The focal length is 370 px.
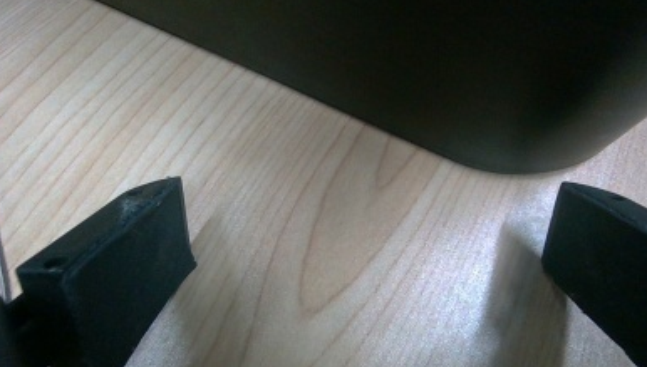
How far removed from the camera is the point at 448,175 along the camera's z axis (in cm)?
10.4

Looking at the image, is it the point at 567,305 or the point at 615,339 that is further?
the point at 567,305

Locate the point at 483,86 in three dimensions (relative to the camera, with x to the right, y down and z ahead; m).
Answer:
(0.034, -0.021, 0.076)

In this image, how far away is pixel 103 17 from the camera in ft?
0.437

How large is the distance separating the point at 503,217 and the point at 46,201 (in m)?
0.128

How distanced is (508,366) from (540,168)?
2.05 inches

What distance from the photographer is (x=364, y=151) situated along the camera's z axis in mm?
108

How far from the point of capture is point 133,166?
10.7 cm

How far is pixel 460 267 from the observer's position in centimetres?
9.3

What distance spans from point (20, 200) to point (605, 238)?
0.143 m

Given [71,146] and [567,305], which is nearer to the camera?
[567,305]

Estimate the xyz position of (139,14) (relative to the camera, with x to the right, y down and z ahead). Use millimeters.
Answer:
(-64, -59, 127)

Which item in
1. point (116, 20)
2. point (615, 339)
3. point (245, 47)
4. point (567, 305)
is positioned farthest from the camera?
point (116, 20)

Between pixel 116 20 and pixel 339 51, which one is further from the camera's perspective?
pixel 116 20

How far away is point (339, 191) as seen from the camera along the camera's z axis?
103mm

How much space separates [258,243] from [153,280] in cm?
3.0

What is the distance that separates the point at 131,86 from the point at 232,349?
0.089m

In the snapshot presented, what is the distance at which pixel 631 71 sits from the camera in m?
0.063

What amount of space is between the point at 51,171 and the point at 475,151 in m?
0.121

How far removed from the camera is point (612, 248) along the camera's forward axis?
0.066 m

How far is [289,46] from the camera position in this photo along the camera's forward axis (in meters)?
0.099

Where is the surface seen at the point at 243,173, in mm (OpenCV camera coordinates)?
(-23, -3, 106)

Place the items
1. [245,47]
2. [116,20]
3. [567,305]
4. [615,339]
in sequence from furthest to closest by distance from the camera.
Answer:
[116,20]
[245,47]
[567,305]
[615,339]
